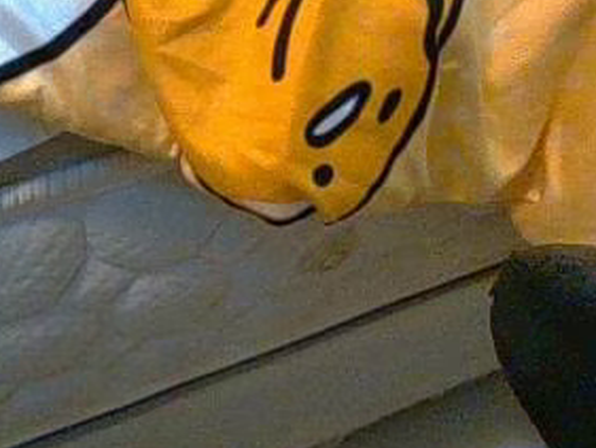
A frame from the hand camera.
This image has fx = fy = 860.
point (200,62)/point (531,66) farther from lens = Point (531,66).
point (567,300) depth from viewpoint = 9.1 cm.
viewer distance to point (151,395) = 51.4 cm.
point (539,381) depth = 10.0 cm.
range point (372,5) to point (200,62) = 6.0 cm.
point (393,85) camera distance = 30.3 cm.
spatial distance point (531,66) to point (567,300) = 27.3 cm.
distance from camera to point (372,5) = 29.2 cm.
